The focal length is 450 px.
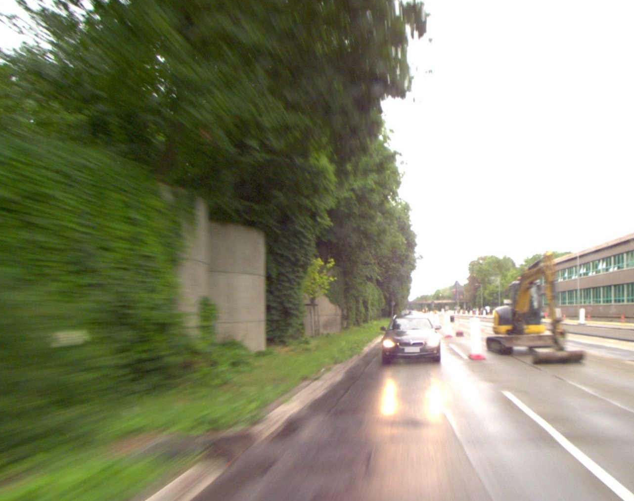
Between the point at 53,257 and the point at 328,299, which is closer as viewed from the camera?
the point at 53,257

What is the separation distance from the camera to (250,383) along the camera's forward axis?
10.1 m

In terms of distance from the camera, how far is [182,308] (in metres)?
9.38

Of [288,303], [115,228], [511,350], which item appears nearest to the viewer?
[115,228]

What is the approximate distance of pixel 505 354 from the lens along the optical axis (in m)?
13.6

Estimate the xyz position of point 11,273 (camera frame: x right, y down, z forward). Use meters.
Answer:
(-4.51, 0.44, 8.04)

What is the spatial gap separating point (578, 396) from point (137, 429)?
713 cm

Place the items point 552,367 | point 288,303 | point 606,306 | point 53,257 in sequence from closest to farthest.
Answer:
point 53,257
point 552,367
point 288,303
point 606,306

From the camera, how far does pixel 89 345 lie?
7337mm

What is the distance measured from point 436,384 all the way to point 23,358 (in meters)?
7.19

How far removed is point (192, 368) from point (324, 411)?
107 inches

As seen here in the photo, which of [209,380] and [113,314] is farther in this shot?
[209,380]

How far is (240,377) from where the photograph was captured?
1050 centimetres

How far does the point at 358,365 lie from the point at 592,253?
201 feet

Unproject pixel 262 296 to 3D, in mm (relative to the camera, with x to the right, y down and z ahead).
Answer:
(-1653, 1613, 15639)

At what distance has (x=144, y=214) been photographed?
922 cm

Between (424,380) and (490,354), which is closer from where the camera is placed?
(424,380)

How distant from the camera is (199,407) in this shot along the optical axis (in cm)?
786

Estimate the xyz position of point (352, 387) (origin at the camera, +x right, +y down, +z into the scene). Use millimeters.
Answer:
(817, 3032, 9709)

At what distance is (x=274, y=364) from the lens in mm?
12534

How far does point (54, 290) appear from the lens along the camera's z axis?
8.08m

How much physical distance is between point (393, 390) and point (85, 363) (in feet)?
17.8

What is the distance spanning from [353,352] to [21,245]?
10.1 m
